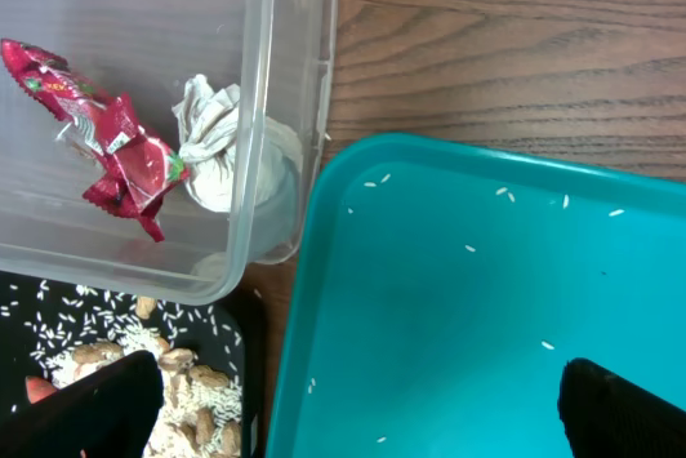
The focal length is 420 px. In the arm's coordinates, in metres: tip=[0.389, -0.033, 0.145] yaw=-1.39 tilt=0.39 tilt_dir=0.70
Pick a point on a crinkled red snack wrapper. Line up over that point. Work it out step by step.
Crinkled red snack wrapper: at (145, 168)
Going straight down, the gripper lands at: (411, 256)
Gap right in the image ≈ -0.128 m
Gap up in the image ≈ 0.048 m
Image right, in the arm's axes = (cos(yaw), sin(yaw)) = (cos(-1.39), sin(-1.39)) = (0.180, -0.984)
Image up, in the arm's axes = (-sin(yaw), cos(yaw)) = (0.984, 0.180)
Move = gap right × image right + gap up × image up = -0.128 × (0.180, -0.984) + 0.048 × (0.984, 0.180) = (0.024, 0.135) m
Target = tip + move = (0.389, -0.033) + (0.024, 0.135) = (0.413, 0.102) m
Length of the move = √(0.024² + 0.135²) = 0.137 m
Lined up already (within 0.02 m)? 0.137 ≥ 0.02, so no
